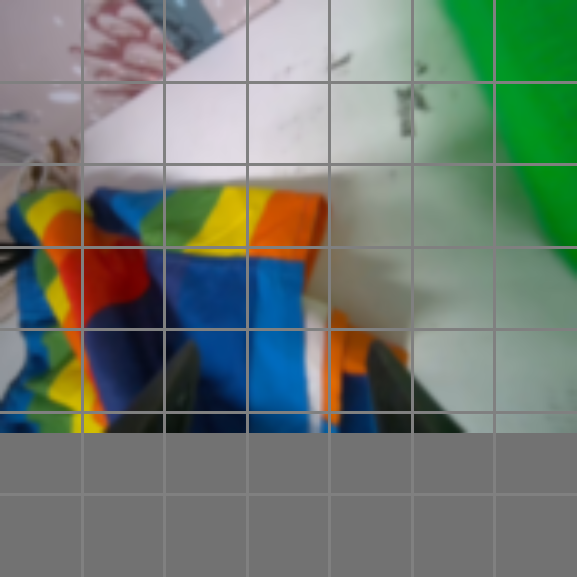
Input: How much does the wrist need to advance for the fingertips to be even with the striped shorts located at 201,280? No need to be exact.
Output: Approximately 9 cm.
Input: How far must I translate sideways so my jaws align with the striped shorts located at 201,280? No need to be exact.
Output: 6 cm to the left.
